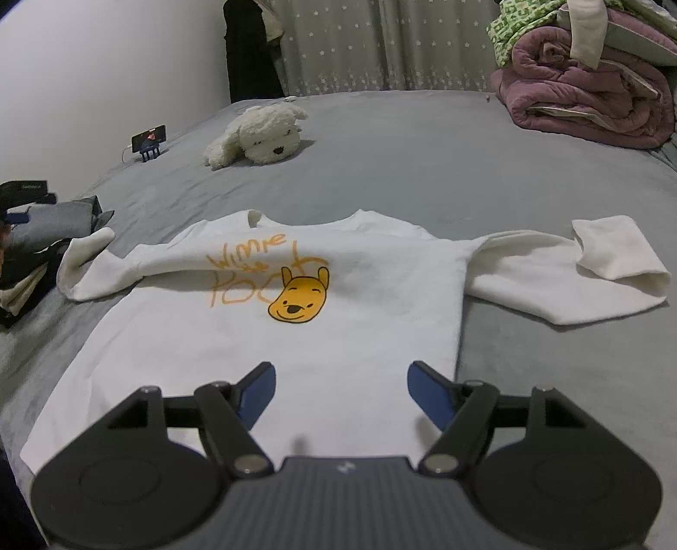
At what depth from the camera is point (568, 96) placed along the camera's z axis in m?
0.566

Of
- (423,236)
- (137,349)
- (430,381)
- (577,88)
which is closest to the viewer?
(430,381)

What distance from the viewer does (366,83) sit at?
87.30 inches

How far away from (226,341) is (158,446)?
205 millimetres

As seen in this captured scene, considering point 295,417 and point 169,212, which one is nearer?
point 295,417

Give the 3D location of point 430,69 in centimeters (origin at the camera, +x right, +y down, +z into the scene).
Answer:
(68.1, -156.3, 197.9)

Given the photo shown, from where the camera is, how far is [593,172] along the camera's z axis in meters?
0.426

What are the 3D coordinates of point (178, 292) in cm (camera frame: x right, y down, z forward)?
(-17.4, 1.7, 31.6)

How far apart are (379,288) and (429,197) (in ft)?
0.659

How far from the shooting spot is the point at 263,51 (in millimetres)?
2186

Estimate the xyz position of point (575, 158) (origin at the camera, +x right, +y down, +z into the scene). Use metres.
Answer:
(0.477, -0.245, 0.484)

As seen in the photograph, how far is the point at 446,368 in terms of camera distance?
0.196 m

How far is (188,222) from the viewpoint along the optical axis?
46.6 cm

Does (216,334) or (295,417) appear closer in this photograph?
(295,417)

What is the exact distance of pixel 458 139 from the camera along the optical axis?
600 mm

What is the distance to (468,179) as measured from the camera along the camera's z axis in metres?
0.437

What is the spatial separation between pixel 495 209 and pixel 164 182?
0.727 metres

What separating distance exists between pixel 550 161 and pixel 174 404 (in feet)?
2.116

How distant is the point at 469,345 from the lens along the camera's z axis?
215mm

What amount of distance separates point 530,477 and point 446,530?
2.1 centimetres

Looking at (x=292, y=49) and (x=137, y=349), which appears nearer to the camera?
(x=137, y=349)

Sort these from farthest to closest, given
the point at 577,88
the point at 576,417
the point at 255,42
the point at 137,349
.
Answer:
1. the point at 255,42
2. the point at 577,88
3. the point at 137,349
4. the point at 576,417

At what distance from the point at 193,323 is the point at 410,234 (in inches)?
9.07
